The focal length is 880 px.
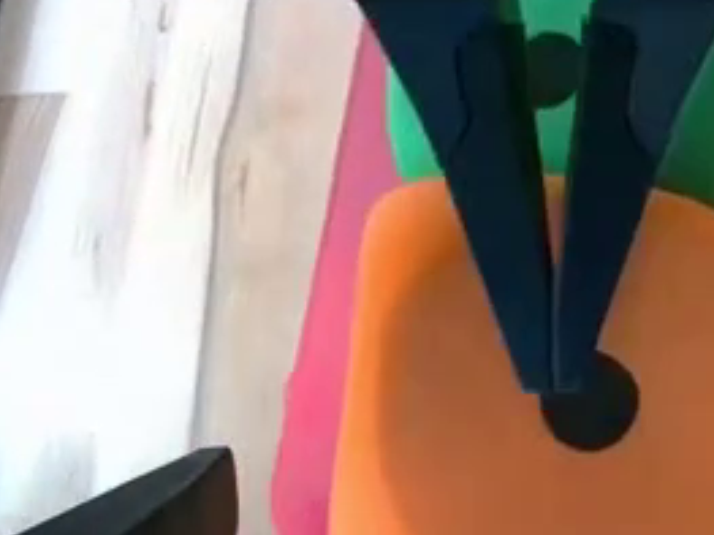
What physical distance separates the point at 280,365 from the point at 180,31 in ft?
0.456

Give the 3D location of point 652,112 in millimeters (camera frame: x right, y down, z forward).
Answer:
(35, -18, 102)

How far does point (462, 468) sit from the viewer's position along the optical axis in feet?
0.446

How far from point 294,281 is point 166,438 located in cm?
6.9

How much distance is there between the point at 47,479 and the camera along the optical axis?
32.2 cm

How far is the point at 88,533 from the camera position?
82mm

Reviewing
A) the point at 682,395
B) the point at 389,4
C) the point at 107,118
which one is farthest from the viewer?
the point at 107,118

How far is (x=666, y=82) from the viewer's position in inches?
3.96

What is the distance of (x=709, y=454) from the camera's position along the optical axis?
130 mm

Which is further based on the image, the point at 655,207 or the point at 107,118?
the point at 107,118

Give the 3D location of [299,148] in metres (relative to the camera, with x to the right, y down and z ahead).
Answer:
(-0.018, -0.040, 0.307)

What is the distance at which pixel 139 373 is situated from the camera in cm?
31.5

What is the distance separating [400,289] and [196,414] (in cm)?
17.8

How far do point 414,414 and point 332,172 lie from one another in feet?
0.552

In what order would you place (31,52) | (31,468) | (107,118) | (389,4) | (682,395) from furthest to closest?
(31,52)
(107,118)
(31,468)
(682,395)
(389,4)

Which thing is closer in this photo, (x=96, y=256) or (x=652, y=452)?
(x=652, y=452)

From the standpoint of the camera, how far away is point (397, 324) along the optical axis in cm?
13.7

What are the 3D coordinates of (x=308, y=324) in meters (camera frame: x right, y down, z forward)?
(-0.014, 0.018, 0.283)

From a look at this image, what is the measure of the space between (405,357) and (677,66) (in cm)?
6.0

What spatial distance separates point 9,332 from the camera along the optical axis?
0.349 m

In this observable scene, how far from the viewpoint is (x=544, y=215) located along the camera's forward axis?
116 mm

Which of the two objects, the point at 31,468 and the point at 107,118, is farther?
the point at 107,118

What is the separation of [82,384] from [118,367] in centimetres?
1.6
